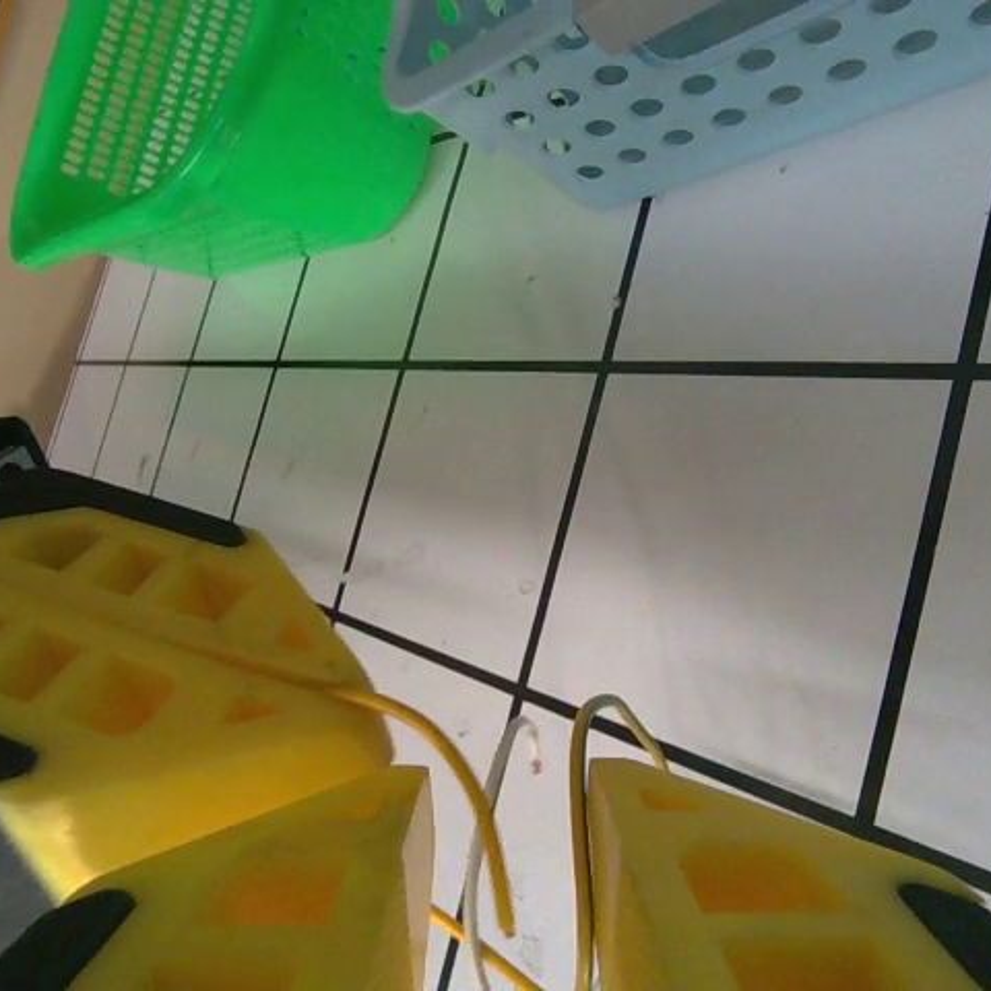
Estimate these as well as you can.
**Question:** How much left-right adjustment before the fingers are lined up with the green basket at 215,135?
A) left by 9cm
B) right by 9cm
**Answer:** A

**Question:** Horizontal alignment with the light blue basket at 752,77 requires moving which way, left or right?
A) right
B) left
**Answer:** A

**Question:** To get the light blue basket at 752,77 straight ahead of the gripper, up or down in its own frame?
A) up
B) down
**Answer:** A

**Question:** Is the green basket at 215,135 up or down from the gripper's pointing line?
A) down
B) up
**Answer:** B

